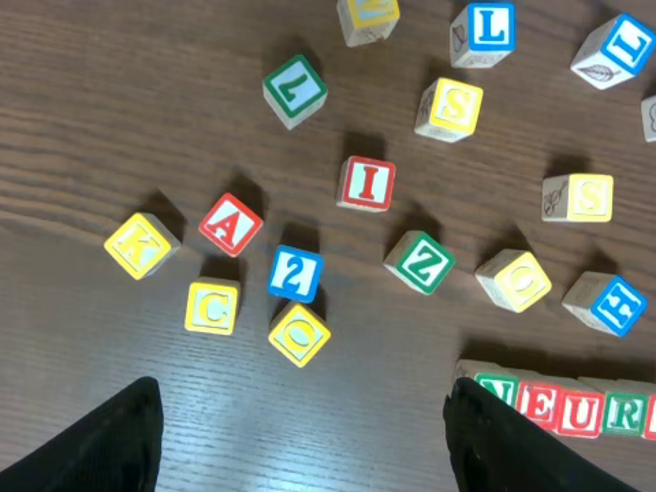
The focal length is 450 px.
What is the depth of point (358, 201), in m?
0.277
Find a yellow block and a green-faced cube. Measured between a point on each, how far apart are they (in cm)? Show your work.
Yellow block: at (299, 335), depth ≈ 27.7 cm
Green-faced cube: at (293, 88), depth ≈ 27.1 cm
Difference across the image ≈ 15.2 cm
Depth difference = 27.7 - 27.1 = 0.6 cm
Distance = sqrt(difference across the image^2 + depth difference^2) = sqrt(15.2^2 + 0.6^2) = 15.2 cm
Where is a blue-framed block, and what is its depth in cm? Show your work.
Position in the image: (280, 291)
Edge pixels: (289, 299), (302, 250)
Size in the image = sqrt((302 - 289)^2 + (299 - 250)^2) = 51 px
Physical size ≈ 3.1 cm
Depth = focal length * physical size / size in the image = 450 * 3.1 / 51 = 27.4 cm
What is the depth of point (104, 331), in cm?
30.0
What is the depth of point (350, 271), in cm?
30.8
